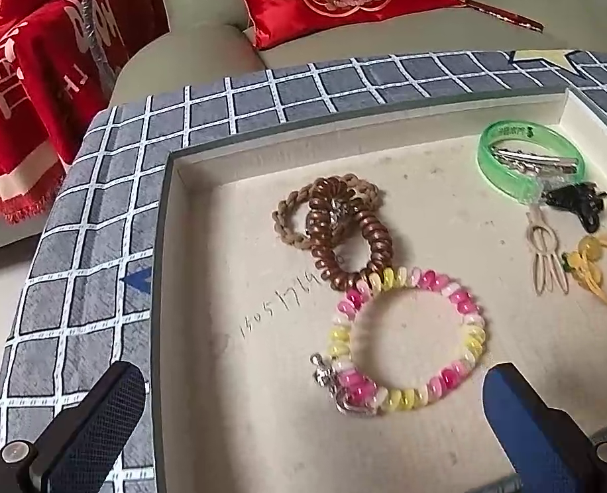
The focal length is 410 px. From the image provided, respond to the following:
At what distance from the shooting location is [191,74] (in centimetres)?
50.6

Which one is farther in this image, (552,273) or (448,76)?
(448,76)

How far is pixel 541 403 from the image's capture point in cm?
8.1

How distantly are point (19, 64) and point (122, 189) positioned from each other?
20.66 inches

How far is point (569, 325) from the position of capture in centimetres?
16.5

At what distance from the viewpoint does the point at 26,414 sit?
17.3 centimetres

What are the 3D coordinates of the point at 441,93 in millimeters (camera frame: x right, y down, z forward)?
(112, -126, 306)

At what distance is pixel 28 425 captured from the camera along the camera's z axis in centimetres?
17.0

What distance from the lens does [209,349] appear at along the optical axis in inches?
7.32

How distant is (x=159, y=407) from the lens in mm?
142

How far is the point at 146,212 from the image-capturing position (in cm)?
25.9

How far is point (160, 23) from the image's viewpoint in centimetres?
109.9

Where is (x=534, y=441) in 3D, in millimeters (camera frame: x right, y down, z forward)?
(51, 44, 73)

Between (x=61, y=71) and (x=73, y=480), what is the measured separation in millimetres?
748

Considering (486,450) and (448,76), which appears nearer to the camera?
(486,450)

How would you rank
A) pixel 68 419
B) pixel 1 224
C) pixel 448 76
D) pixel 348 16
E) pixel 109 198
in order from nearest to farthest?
pixel 68 419, pixel 109 198, pixel 448 76, pixel 348 16, pixel 1 224

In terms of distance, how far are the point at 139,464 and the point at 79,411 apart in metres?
0.10

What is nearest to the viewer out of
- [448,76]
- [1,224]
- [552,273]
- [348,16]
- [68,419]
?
[68,419]

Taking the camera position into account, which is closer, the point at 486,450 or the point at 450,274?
the point at 486,450

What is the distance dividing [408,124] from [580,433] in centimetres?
21.8

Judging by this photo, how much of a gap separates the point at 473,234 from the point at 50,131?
0.73 m

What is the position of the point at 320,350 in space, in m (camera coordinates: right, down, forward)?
(0.007, 0.047, 0.178)

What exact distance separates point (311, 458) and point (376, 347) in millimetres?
57
